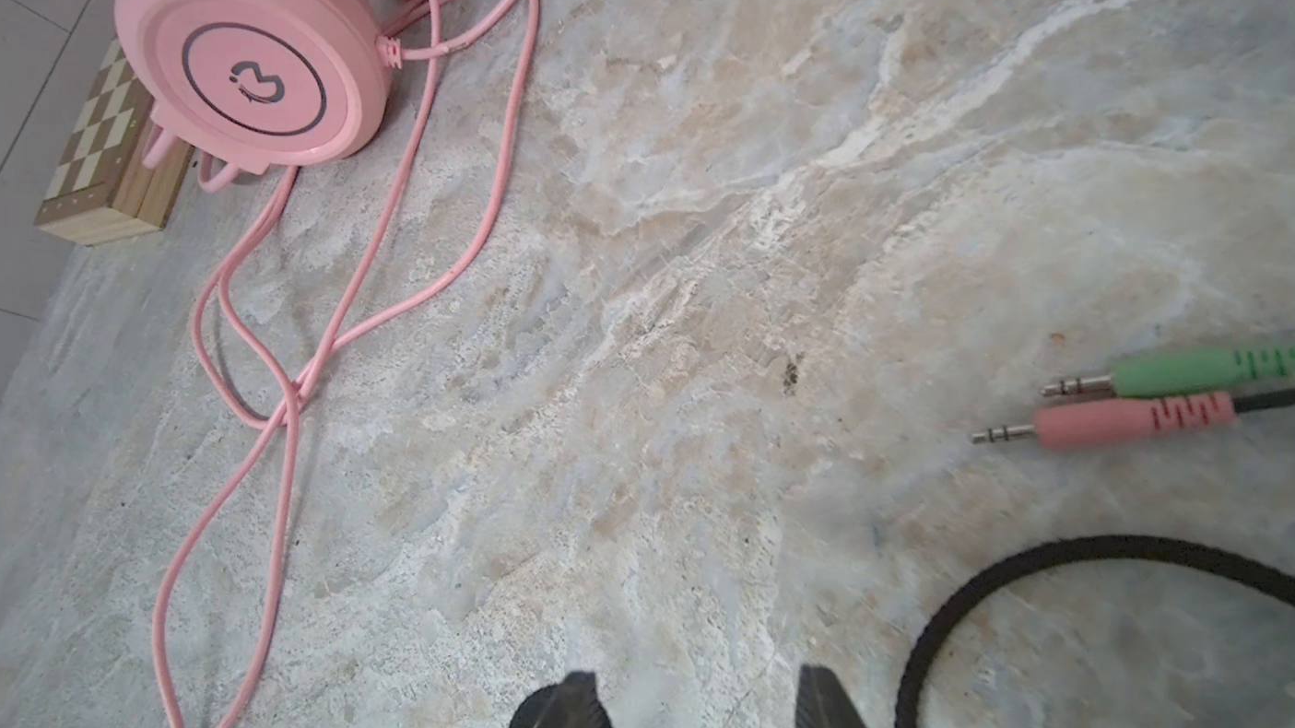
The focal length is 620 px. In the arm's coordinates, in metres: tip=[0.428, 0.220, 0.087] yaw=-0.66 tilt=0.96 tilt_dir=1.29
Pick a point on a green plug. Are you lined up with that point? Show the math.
Green plug: at (1212, 369)
Where the gripper would land if lowered vertically: (818, 678)
Error right in the picture ≈ 0.090 m
Error up in the picture ≈ 0.055 m
Picture right, in the arm's axes = (cos(yaw), sin(yaw)) = (cos(-0.66), sin(-0.66)) = (0.790, -0.613)
Picture up, in the arm's axes = (-sin(yaw), cos(yaw)) = (0.613, 0.790)
Move = error right × picture right + error up × picture up = 0.090 × (0.790, -0.613) + 0.055 × (0.613, 0.790) = (0.105, -0.012) m
New position = tip + move = (0.428, 0.220) + (0.105, -0.012) = (0.533, 0.208) m
Distance to move = √(0.105² + (-0.012)²) = 0.106 m
Lined up (within 0.02 m)? 0.106 ≥ 0.02, so no
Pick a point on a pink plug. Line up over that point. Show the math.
Pink plug: at (1131, 422)
Where the gripper would land if lowered vertically: (818, 678)
Error right in the picture ≈ 0.074 m
Error up in the picture ≈ 0.048 m
Picture right, in the arm's axes = (cos(yaw), sin(yaw)) = (cos(-0.66), sin(-0.66)) = (0.790, -0.613)
Picture up, in the arm's axes = (-sin(yaw), cos(yaw)) = (0.613, 0.790)
Move = error right × picture right + error up × picture up = 0.074 × (0.790, -0.613) + 0.048 × (0.613, 0.790) = (0.088, -0.007) m
New position = tip + move = (0.428, 0.220) + (0.088, -0.007) = (0.516, 0.213) m
Distance to move = √(0.088² + (-0.007)²) = 0.088 m
Lined up before the move (within 0.02 m)? 0.088 ≥ 0.02, so no
